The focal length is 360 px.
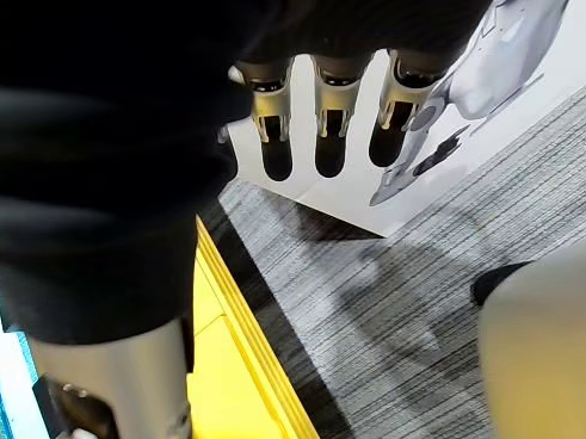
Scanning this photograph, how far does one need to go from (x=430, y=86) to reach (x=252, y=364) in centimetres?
43.6

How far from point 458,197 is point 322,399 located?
412 millimetres

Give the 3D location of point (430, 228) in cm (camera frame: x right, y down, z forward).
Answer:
(21.5, 1.4, 55.4)

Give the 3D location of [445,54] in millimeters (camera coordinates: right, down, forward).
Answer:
(34, -36, 79)

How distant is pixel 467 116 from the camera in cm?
35.8

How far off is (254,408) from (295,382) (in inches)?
8.71

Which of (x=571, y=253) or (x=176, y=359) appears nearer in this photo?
(x=176, y=359)

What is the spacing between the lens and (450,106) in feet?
1.04

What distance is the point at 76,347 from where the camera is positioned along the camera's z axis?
0.06 metres

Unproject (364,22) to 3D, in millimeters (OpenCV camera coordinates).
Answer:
(12, -34, 63)

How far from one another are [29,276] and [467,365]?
0.58m

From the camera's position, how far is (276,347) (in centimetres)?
67.9

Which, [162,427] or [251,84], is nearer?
[162,427]

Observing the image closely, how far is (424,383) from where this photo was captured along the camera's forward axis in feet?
1.75

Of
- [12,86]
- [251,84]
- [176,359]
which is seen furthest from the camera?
[251,84]

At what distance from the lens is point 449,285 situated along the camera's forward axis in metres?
0.53

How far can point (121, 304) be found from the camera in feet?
0.17

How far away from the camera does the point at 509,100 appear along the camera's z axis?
385mm

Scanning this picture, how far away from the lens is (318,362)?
631 mm

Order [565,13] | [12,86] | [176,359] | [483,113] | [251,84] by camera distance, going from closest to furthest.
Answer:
[12,86]
[176,359]
[251,84]
[565,13]
[483,113]

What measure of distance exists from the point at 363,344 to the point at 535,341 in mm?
488

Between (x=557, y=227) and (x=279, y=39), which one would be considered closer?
(x=279, y=39)

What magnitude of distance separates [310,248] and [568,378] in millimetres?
543
